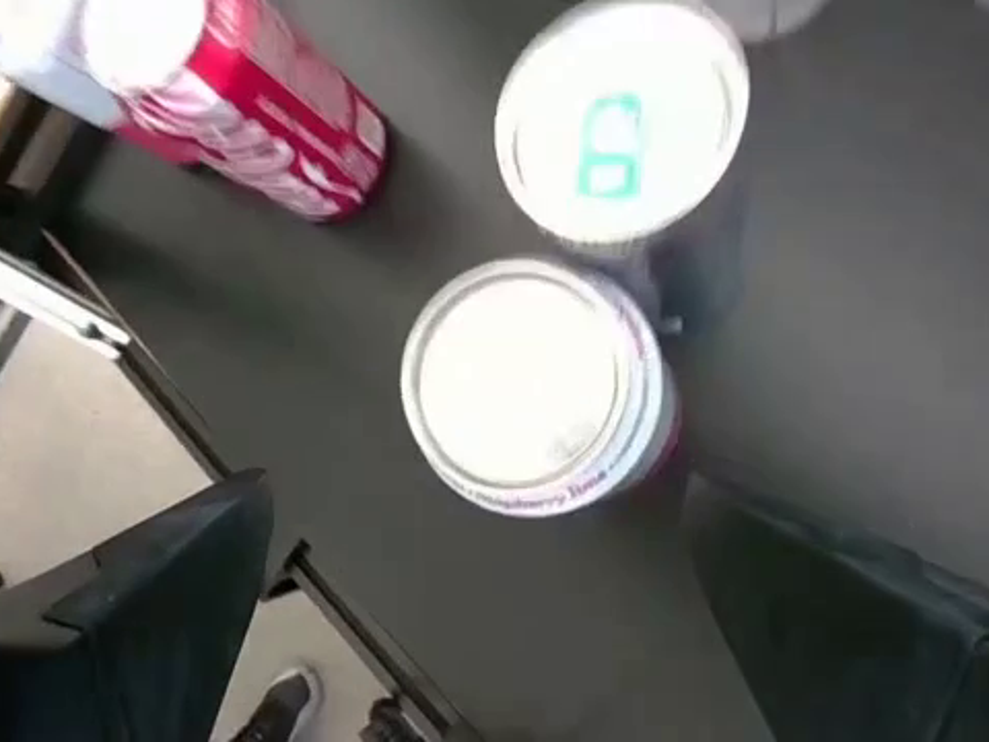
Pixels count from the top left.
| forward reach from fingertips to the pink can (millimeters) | 54 |
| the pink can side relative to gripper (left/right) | right |
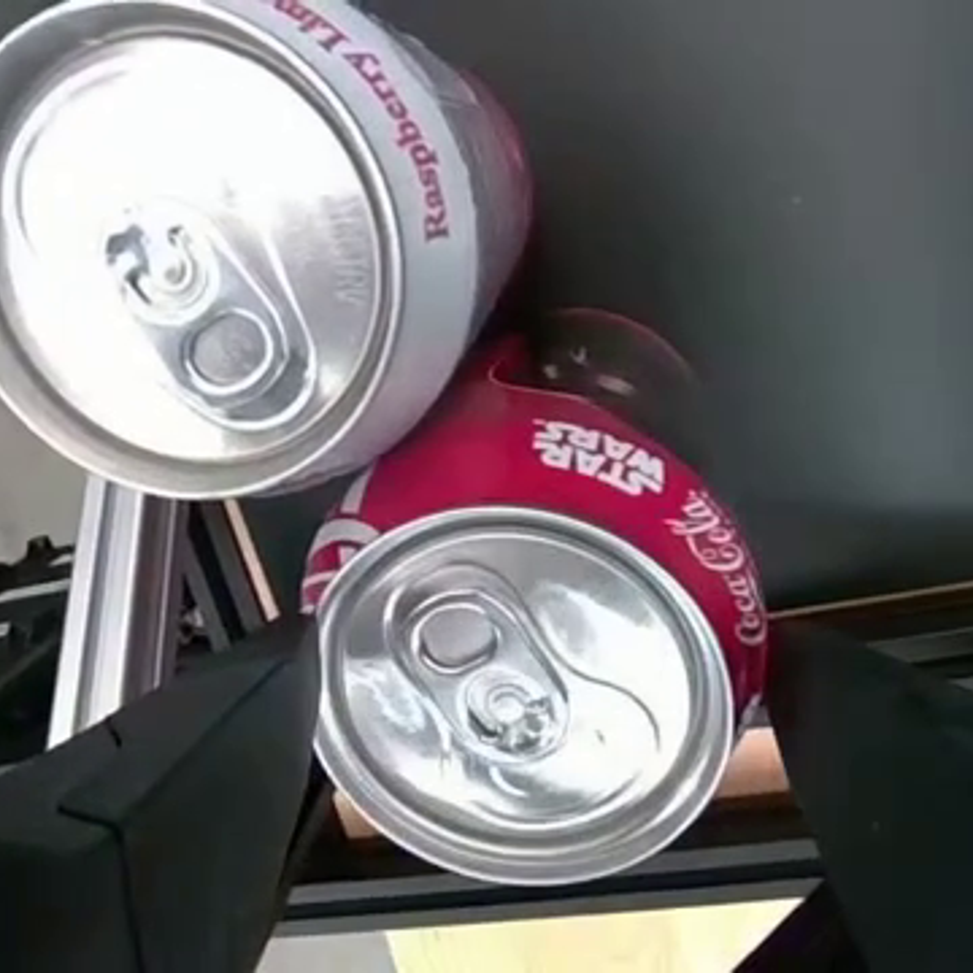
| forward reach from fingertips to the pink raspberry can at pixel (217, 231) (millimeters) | 9 |
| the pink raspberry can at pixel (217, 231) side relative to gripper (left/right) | left |
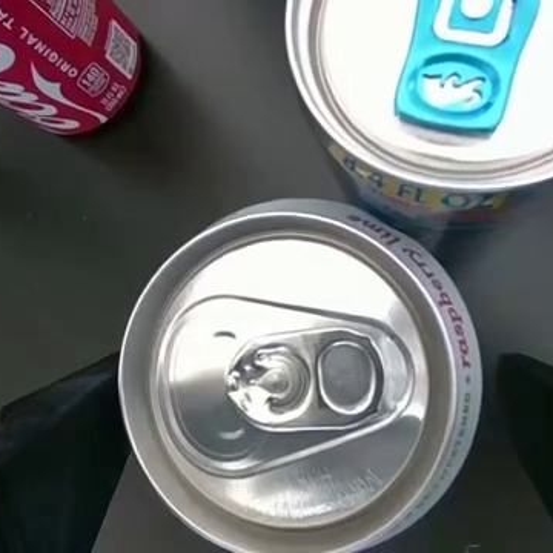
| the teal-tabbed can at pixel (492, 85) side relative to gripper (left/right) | right |
